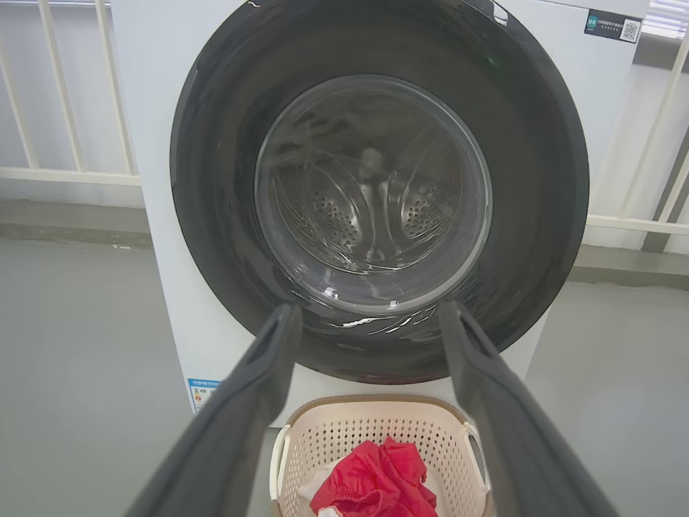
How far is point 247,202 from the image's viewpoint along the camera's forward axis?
1.531 ft

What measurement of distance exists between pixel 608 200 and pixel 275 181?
56.93 inches

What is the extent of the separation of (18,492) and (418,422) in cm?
64.2

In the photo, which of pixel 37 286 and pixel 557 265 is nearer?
pixel 557 265

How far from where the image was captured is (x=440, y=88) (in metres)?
0.368

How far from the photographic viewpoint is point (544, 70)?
0.957 ft

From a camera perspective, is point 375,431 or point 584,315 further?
point 584,315

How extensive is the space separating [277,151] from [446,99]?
217mm

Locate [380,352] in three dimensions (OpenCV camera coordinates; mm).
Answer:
(55, 138, 509)

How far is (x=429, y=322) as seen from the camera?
19.17 inches

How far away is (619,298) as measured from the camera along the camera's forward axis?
1115mm

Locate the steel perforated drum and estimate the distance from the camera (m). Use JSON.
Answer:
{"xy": [368, 208], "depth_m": 0.507}

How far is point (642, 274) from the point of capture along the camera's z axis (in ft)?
3.953

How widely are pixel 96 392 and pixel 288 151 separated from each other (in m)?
0.669

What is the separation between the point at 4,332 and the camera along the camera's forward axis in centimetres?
91.5

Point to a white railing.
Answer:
[31, 173]

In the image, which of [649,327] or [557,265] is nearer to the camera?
[557,265]

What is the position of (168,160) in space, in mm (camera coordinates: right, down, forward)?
(-215, -120, 447)

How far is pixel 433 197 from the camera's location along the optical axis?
0.470m
